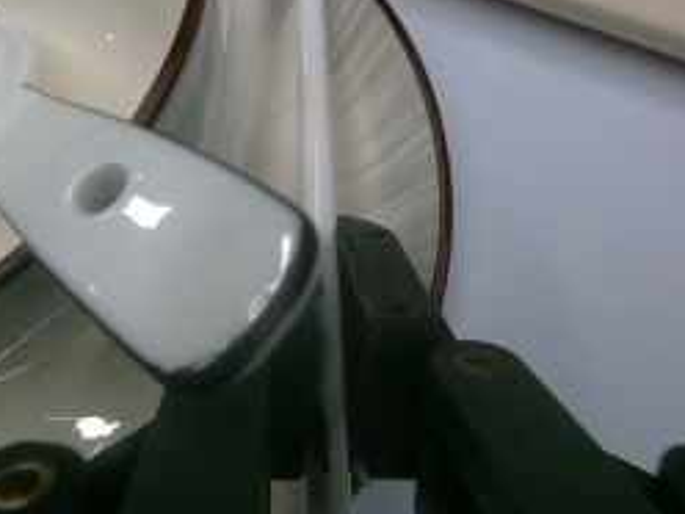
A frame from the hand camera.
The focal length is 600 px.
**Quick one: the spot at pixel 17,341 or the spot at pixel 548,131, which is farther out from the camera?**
The spot at pixel 548,131

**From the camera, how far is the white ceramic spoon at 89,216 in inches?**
2.0 inches

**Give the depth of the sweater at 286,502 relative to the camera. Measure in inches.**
Sweater not found

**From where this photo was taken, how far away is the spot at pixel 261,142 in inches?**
5.5 inches

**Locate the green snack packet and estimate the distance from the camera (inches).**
Green snack packet not visible

